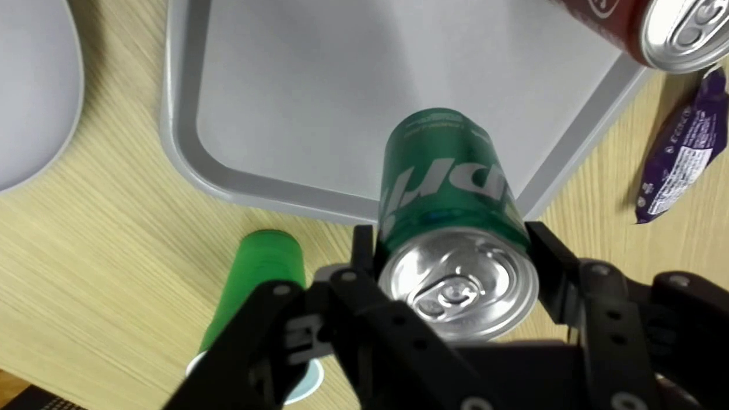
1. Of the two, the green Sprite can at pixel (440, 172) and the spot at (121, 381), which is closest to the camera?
green Sprite can at pixel (440, 172)
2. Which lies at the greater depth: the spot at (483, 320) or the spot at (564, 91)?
spot at (564, 91)
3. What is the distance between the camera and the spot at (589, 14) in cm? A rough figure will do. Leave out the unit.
21
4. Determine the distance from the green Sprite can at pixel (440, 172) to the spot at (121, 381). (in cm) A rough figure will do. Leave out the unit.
50
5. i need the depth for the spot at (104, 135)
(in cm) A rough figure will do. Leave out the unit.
30
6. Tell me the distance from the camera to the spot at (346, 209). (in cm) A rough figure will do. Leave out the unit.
34
